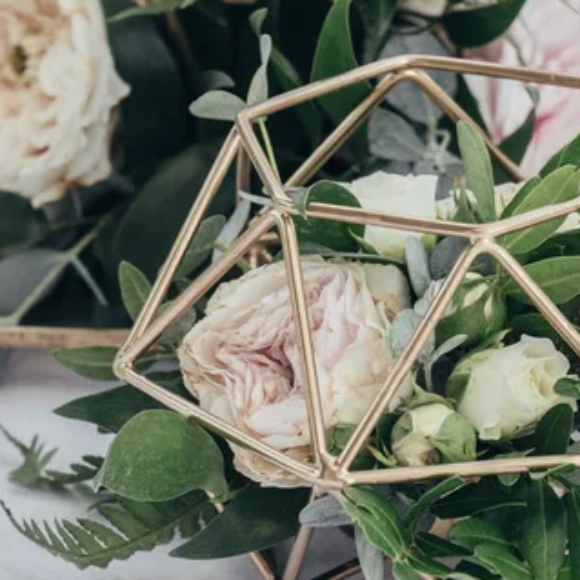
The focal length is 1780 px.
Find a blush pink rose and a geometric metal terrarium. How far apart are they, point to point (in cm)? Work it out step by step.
Blush pink rose: at (271, 360), depth ≈ 48.4 cm
Geometric metal terrarium: at (475, 248), depth ≈ 44.8 cm
Difference across the image ≈ 6.0 cm
Depth difference = 48.4 - 44.8 = 3.6 cm
Straight-line distance = √(difference across the image² + depth difference²) = √(6.0² + 3.6²) = 7.0 cm
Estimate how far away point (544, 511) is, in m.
0.457
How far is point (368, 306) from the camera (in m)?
0.479
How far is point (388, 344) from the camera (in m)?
0.475
